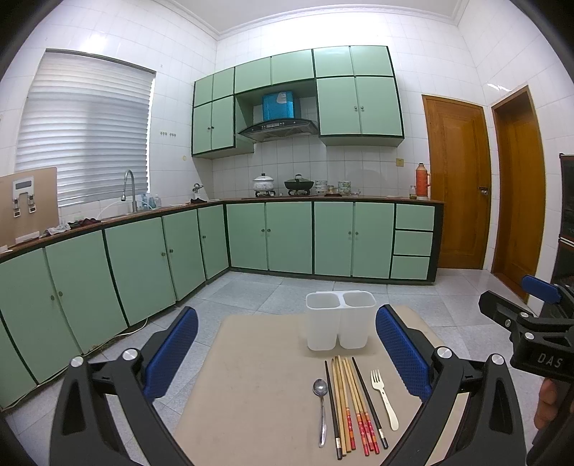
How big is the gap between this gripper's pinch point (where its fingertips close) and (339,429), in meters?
0.30

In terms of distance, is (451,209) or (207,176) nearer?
(451,209)

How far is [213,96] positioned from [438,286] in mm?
3161

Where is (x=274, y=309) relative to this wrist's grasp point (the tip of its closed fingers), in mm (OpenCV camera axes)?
(-91, 458, 1459)

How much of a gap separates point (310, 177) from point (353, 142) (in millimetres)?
637

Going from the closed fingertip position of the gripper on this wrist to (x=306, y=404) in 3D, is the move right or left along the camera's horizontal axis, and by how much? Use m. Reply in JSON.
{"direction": "right", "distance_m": 0.035}

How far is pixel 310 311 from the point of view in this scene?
0.43m

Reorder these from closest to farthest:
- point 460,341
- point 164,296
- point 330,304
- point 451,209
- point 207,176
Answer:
point 330,304, point 460,341, point 164,296, point 451,209, point 207,176

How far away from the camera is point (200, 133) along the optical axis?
222.1 cm

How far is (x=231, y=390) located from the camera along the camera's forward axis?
0.35 m

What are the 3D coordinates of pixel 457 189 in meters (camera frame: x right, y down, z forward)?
(1.905, -0.613, 1.861)

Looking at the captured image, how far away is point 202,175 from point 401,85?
105.87 inches

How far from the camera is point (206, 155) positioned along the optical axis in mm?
2396

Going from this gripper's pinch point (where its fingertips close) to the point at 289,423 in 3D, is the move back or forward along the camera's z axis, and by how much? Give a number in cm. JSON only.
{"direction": "forward", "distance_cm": 14.4}

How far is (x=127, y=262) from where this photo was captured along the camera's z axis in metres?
1.16

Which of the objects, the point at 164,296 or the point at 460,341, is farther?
the point at 164,296

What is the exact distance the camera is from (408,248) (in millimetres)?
1729

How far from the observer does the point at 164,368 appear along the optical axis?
0.237ft

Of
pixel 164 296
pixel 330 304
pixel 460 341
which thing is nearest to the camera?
pixel 330 304

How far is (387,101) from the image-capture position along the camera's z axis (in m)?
1.54

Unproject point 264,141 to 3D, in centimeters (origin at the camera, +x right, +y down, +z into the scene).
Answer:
(-26.4, -123.8, 243.9)

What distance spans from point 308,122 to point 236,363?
2.00m

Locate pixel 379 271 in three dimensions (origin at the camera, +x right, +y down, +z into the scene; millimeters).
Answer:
(843, 255, 1866)

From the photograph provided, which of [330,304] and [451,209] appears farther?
[451,209]

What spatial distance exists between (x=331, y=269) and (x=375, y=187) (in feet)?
3.34

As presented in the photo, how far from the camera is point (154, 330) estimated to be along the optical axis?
1249 millimetres

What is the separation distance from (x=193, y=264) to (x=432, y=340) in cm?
179.8
